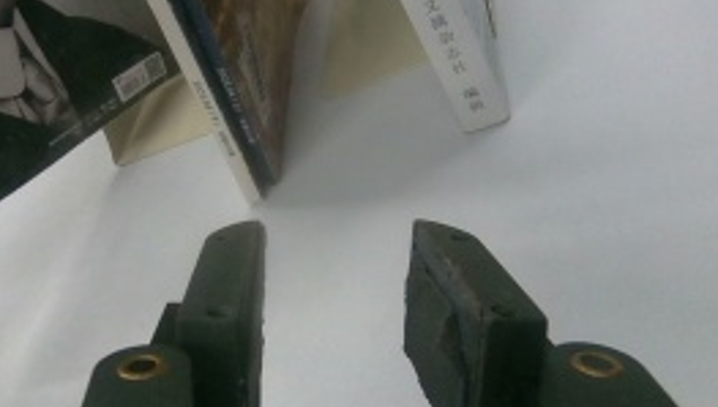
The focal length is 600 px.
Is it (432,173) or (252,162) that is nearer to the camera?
(432,173)

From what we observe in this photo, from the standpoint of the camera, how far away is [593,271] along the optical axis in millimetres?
173

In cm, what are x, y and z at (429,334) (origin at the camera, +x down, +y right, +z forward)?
(2.0, 1.0, 9.1)

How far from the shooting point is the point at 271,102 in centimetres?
27.2

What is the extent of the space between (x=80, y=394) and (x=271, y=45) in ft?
0.591

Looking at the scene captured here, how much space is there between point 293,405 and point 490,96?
0.411 ft

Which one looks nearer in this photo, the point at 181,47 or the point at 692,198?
the point at 692,198

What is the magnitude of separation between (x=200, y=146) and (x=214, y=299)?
0.251 meters

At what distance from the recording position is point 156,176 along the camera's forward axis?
12.49 inches

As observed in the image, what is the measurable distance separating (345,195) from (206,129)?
121 mm

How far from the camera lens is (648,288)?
6.46 inches

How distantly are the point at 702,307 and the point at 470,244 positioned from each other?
3.60 inches

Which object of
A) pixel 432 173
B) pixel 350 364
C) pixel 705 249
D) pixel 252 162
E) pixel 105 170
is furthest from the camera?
pixel 105 170

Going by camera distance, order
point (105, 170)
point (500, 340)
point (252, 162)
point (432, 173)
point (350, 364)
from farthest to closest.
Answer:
point (105, 170) > point (252, 162) > point (432, 173) > point (350, 364) > point (500, 340)

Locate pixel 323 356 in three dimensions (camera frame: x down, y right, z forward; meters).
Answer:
(0.051, -0.012, 0.194)

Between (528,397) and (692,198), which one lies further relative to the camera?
(692,198)

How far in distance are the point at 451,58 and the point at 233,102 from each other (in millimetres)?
85

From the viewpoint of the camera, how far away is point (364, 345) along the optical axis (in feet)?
0.624

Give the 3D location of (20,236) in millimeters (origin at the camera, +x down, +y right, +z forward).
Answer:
(21, -216, 354)

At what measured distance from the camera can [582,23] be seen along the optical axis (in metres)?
0.239

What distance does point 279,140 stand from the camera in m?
0.277

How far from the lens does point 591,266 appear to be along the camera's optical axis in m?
0.174

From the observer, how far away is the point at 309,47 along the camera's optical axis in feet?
1.062
